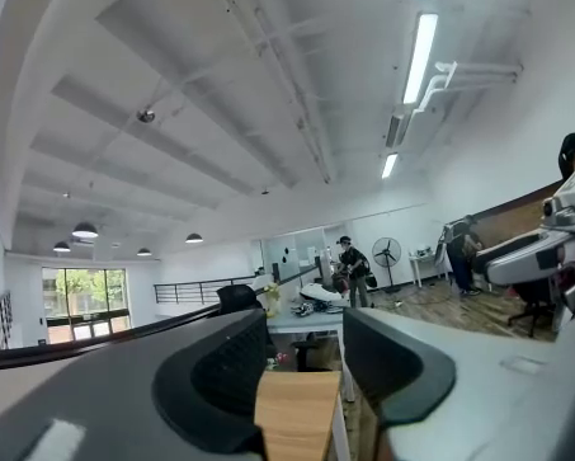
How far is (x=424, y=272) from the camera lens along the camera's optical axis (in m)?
4.33

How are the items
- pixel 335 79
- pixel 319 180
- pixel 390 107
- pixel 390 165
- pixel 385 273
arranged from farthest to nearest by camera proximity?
pixel 319 180 → pixel 385 273 → pixel 390 165 → pixel 390 107 → pixel 335 79

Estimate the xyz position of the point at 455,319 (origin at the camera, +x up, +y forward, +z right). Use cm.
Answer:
(-134.1, 204.8, 237.4)

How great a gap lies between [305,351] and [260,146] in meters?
3.82

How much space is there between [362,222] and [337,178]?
62.04 inches

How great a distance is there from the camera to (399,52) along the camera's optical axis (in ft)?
5.25

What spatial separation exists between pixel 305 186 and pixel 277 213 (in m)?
1.26

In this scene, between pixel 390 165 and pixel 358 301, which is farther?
pixel 390 165

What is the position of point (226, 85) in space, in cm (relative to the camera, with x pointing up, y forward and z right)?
(201.8, 225.0, -90.3)

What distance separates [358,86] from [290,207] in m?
4.09

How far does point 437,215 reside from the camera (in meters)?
4.43

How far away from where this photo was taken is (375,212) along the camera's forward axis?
5164 millimetres

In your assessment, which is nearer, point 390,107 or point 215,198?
point 390,107

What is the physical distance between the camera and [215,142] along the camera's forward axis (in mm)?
3655

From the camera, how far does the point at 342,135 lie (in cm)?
353.3

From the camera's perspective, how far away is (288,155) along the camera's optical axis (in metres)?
4.38

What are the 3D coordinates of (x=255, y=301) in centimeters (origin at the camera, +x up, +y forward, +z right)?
(-56.3, 147.8, -25.5)

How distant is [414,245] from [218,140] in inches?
216.44

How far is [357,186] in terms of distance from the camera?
5403mm

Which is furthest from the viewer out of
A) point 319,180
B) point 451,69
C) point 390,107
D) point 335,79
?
point 319,180

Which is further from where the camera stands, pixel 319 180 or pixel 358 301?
pixel 319 180

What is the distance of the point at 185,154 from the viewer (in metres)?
3.81

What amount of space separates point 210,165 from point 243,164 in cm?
82.6
